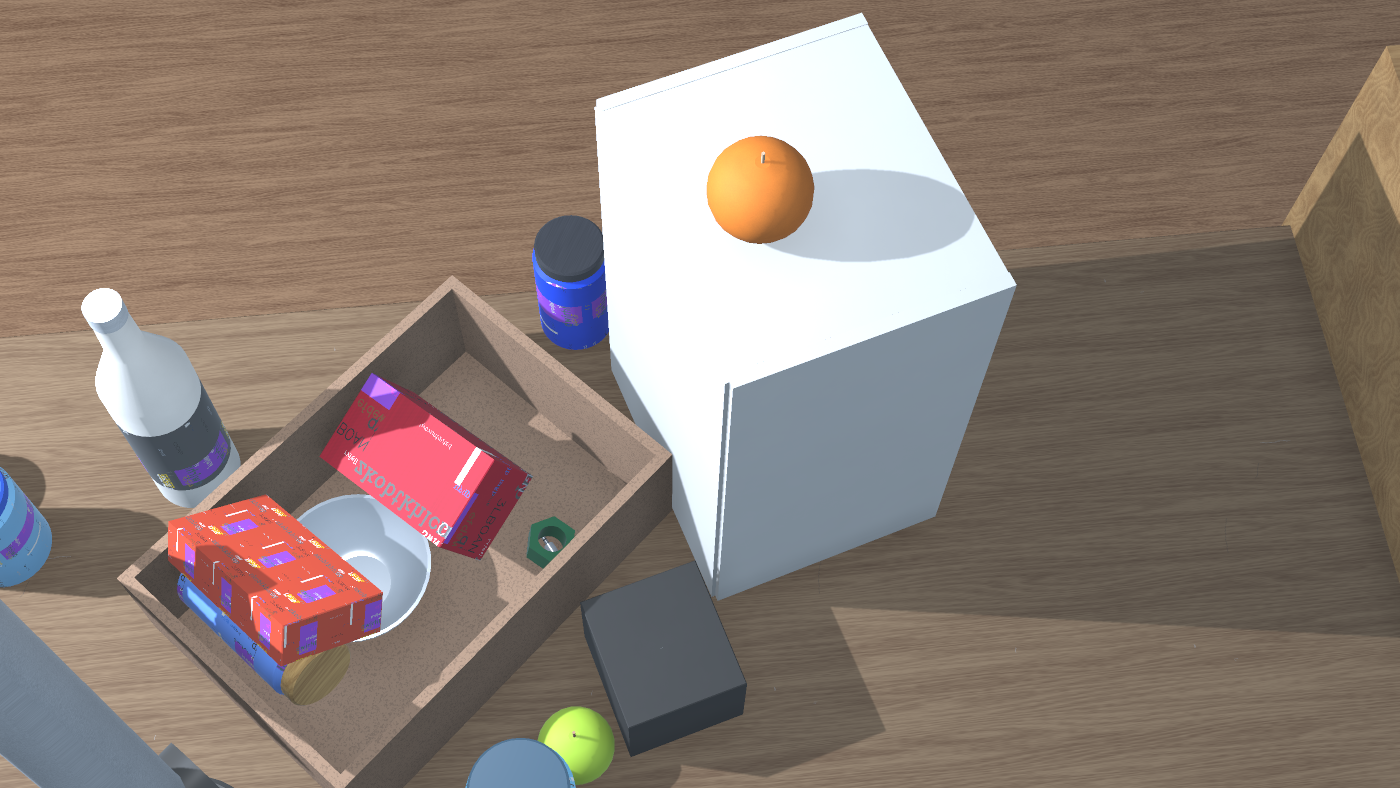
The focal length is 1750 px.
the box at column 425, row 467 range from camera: 1.46 meters.
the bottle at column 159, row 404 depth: 1.40 meters.
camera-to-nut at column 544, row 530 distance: 1.54 meters.
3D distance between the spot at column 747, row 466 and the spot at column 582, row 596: 0.29 meters.
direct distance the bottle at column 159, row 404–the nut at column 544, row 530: 0.34 meters.
